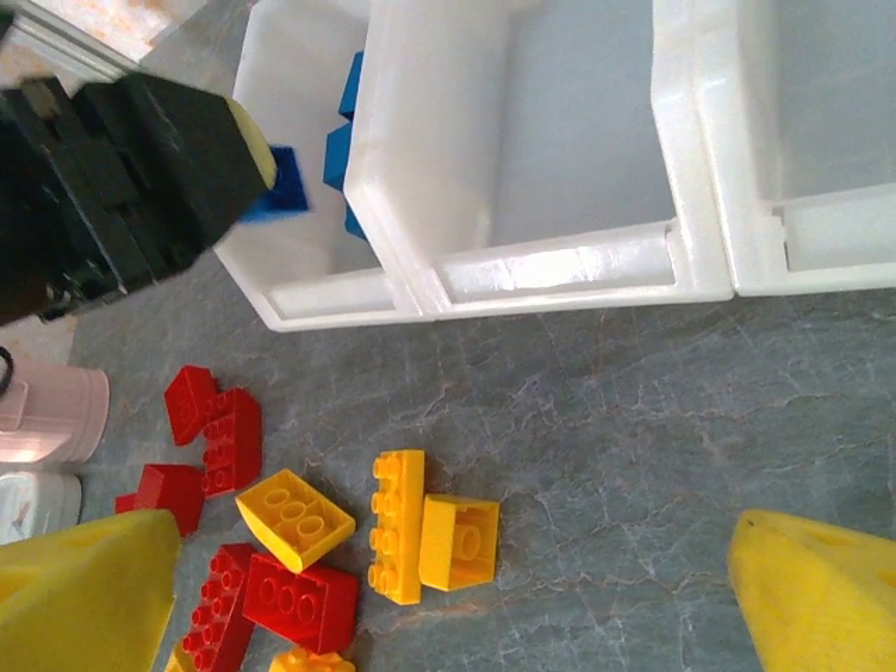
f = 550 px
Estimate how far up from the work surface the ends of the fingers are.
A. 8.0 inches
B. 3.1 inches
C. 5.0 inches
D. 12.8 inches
C. 5.0 inches
